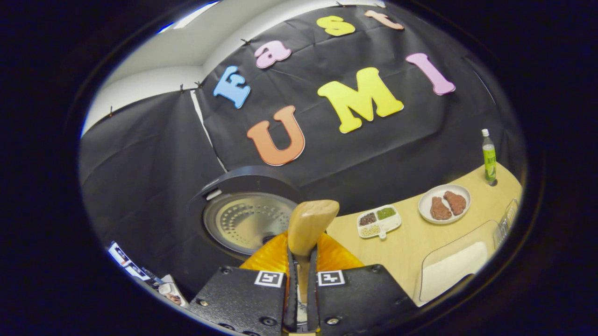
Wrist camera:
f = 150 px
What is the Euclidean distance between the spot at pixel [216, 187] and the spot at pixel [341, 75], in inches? 31.0 in
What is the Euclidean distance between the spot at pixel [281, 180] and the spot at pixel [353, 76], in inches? 29.3 in
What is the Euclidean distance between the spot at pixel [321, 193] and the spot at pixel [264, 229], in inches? 23.4 in
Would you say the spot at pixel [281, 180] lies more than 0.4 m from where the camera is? no
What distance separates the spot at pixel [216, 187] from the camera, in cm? 16.9 cm
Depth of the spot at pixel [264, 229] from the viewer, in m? 0.232 m
